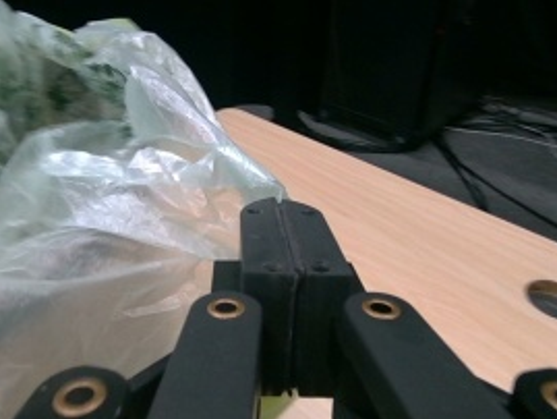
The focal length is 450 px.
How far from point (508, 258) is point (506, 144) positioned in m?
1.69

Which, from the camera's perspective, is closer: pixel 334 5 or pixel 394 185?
pixel 394 185

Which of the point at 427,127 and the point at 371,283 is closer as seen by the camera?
the point at 371,283

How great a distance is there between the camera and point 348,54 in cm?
168.7

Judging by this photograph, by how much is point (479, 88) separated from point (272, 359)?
2.21 m

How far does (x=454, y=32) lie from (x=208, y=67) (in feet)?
2.88

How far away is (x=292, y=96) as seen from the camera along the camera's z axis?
1.76m

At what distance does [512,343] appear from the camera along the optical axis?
0.39 metres

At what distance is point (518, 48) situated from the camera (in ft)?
6.59

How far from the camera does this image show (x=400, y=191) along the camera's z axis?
0.57 m

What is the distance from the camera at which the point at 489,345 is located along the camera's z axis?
0.39 metres

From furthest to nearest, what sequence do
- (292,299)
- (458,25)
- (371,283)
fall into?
(458,25), (371,283), (292,299)

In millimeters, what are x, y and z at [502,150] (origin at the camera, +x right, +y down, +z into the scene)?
(911, -243, 1933)

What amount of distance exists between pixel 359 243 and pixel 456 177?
1.40 m

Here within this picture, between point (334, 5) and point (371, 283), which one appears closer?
point (371, 283)

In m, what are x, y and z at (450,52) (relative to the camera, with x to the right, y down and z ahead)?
(0.592, -0.545, 1.618)

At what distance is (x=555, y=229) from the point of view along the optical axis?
4.997ft

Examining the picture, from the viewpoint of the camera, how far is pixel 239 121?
2.409 feet

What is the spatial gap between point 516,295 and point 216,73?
151.8 centimetres

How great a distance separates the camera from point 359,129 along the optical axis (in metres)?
1.85

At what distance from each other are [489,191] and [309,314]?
177.5cm

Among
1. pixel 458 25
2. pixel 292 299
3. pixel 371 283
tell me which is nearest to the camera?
pixel 292 299

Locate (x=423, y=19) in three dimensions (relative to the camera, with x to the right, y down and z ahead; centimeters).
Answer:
(46.7, -61.9, 150.8)
